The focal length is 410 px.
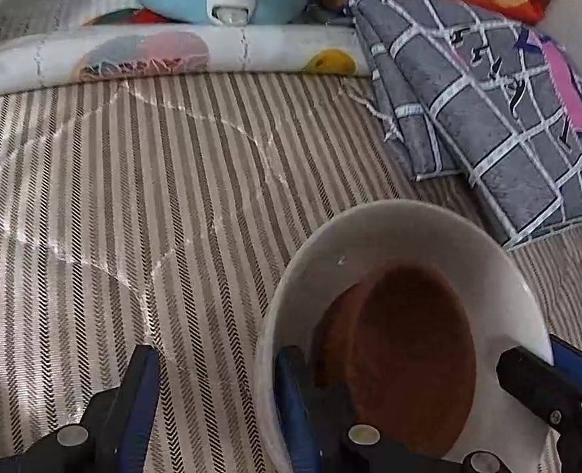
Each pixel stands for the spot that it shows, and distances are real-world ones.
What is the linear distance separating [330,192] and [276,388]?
0.14 meters

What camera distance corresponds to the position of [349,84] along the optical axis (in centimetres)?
28.2

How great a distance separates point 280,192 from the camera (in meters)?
0.21

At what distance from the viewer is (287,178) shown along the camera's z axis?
0.22 m

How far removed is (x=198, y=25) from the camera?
0.23 m

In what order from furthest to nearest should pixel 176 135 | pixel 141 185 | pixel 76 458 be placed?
1. pixel 176 135
2. pixel 141 185
3. pixel 76 458

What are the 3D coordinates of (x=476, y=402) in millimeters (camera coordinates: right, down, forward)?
(81, 68, 152)

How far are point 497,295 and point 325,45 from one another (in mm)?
186

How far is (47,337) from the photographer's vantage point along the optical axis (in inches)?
5.64

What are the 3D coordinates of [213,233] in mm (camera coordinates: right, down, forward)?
(-36, -1, 191)

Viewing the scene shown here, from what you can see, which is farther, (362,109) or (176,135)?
(362,109)

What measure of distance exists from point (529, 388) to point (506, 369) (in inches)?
0.59

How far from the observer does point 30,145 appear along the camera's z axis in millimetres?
184

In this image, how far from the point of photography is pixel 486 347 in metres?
0.16

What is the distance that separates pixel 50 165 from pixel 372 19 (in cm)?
20.7

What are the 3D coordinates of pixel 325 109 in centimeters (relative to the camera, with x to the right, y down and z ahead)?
(2.4, -8.2, 25.7)

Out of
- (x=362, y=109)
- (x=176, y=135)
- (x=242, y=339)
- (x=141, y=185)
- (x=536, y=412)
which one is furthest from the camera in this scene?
(x=362, y=109)

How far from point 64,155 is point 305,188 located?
0.423 ft

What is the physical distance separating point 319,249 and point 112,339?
91 mm

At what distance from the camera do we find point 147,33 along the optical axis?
21.2 centimetres

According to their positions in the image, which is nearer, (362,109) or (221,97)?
(221,97)

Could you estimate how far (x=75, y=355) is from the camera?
0.471 ft

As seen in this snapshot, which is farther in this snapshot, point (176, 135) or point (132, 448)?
point (176, 135)
